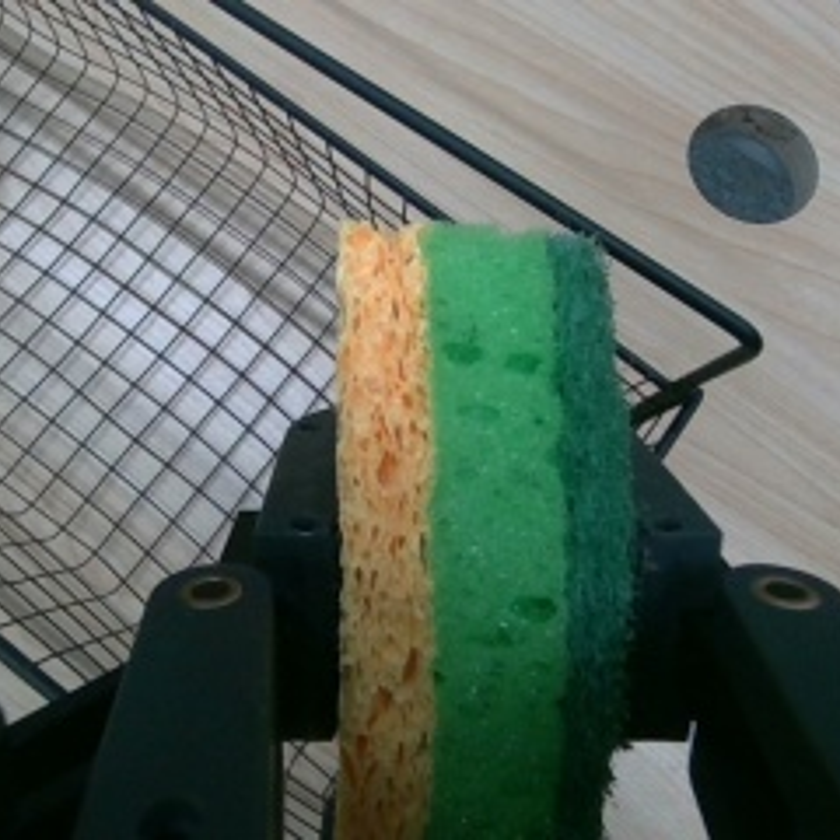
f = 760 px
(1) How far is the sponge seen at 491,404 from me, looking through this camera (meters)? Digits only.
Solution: 0.073
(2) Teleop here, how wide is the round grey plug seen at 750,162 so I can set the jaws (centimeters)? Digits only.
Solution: 5.0
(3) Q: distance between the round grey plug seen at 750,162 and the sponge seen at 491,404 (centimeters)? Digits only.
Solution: 28.0
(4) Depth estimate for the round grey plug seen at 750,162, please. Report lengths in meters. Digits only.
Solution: 0.299
